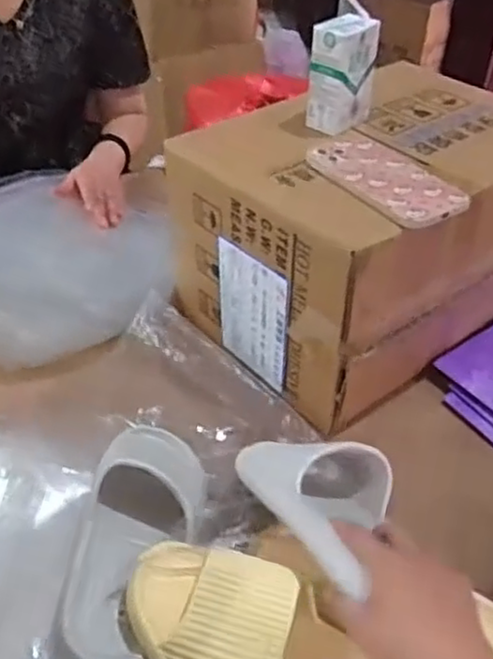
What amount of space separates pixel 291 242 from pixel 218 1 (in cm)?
147.7

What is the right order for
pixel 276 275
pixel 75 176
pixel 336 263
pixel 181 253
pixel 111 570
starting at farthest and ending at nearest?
pixel 75 176
pixel 181 253
pixel 276 275
pixel 336 263
pixel 111 570

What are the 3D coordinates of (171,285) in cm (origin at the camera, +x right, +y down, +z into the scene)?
(-9.4, -5.4, 85.4)

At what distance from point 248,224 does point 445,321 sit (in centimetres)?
24.1

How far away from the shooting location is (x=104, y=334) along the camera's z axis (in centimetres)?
81.7

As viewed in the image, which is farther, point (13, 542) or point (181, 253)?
point (181, 253)

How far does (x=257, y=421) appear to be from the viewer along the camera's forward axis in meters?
0.729

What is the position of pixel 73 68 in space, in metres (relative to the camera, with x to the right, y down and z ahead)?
(-0.276, -0.417, 1.099)

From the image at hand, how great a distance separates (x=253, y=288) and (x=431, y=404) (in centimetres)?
24.0

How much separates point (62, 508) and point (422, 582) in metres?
0.325

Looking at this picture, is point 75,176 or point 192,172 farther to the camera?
point 75,176

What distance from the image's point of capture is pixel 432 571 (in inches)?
17.81

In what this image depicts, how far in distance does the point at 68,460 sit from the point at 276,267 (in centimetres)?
27.3

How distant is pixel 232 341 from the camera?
2.601ft

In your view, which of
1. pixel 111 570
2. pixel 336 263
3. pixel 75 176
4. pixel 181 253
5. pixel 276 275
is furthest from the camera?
pixel 75 176

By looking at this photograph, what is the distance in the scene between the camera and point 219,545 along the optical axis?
53.3 centimetres

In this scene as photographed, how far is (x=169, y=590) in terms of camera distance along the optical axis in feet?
1.661

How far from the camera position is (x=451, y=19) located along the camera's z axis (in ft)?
8.552

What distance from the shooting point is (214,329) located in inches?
31.81

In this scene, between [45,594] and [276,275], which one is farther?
[276,275]

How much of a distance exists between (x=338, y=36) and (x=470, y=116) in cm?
19.1

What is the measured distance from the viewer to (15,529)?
0.587 m

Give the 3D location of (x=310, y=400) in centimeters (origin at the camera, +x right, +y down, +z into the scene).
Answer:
(6.8, 7.4, 71.5)
